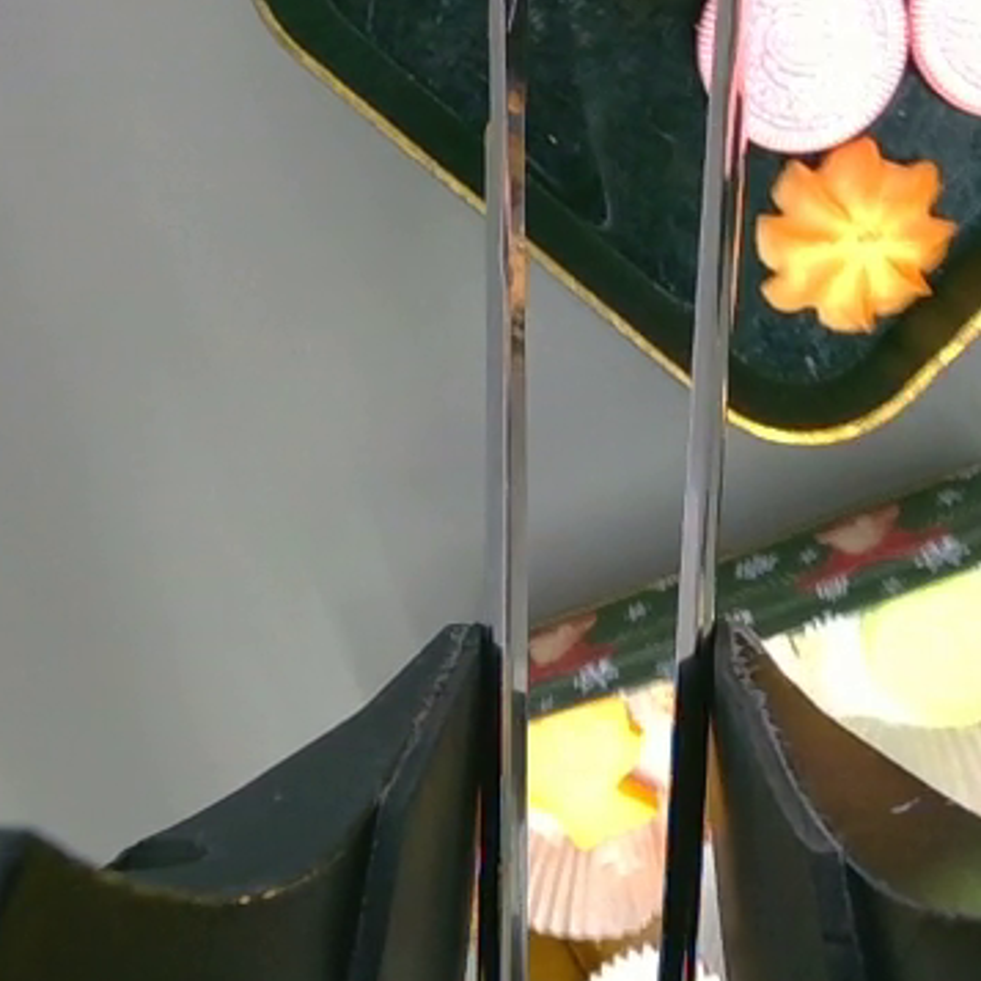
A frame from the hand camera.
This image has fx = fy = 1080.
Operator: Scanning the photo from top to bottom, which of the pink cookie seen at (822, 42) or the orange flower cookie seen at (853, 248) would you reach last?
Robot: the orange flower cookie
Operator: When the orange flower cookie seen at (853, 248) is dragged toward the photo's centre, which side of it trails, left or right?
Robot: right
